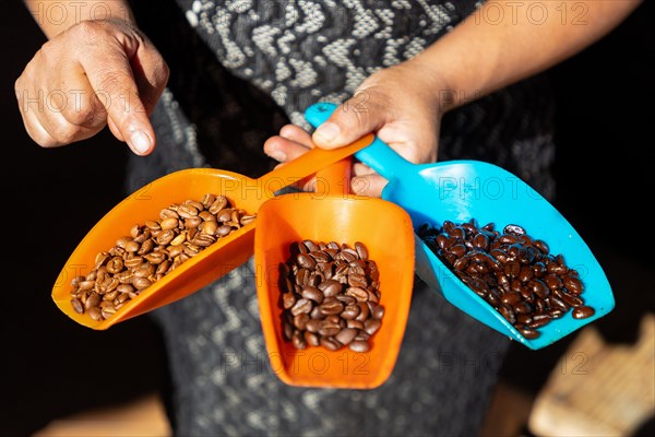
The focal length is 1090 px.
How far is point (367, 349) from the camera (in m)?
0.542
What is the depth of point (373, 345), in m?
0.546
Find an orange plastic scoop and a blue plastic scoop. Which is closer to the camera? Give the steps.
Orange plastic scoop: at (205, 258), depth ≈ 55.3 cm
Blue plastic scoop: at (486, 208), depth ≈ 62.6 cm
Depths: 55.3 < 62.6
Answer: orange plastic scoop
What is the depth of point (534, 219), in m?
0.617
